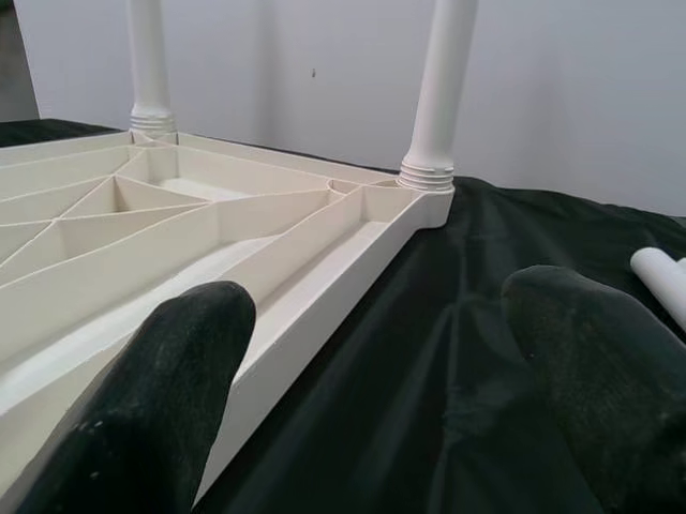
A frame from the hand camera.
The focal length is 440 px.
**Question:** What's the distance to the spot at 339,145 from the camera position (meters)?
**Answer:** About 0.631 meters

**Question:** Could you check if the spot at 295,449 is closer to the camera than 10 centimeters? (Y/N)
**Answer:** N

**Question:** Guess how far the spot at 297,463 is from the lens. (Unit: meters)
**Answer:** About 0.166 meters

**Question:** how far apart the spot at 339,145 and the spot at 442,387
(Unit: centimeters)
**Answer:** About 48.1 centimeters

